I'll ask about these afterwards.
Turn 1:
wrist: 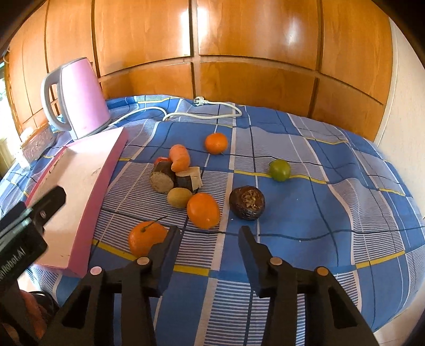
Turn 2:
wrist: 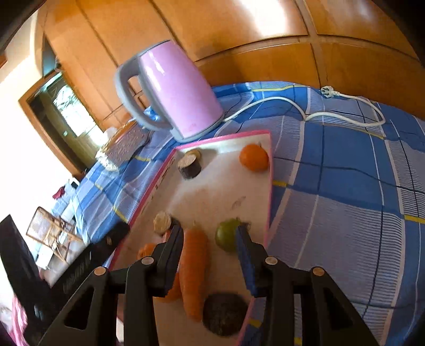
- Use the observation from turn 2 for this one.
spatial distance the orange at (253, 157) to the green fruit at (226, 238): 110 mm
